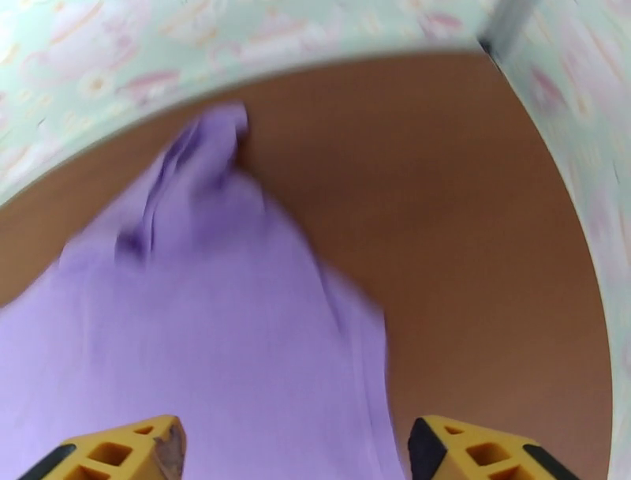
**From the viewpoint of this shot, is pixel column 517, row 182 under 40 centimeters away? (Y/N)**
Y

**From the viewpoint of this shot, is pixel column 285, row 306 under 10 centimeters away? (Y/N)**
N

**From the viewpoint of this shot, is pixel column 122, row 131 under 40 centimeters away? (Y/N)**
Y

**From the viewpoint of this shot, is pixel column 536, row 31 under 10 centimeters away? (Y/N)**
N

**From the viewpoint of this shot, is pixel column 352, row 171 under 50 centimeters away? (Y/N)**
Y

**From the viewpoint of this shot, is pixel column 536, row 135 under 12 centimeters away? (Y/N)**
N

